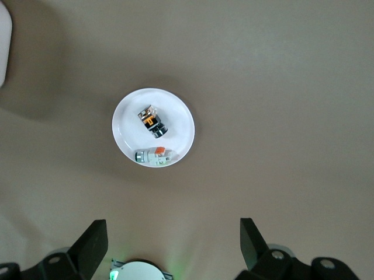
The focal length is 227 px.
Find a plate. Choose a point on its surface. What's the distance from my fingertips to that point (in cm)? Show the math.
Where the fingertips would meet: at (173, 223), depth ≈ 16.4 cm
Plate: at (179, 126), depth ≈ 50.6 cm
Ahead = object depth - fingertip depth = 50.6 - 16.4 = 34.2 cm
Right of the fingertips ≈ -0.9 cm
Down from the fingertips ≈ -9.2 cm
Total distance = √(ahead² + right² + down²) = √(34.2² + (-0.9)² + (-9.2)²) = 35.4 cm
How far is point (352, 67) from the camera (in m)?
0.45
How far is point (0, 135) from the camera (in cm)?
54.4
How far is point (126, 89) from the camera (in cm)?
49.0
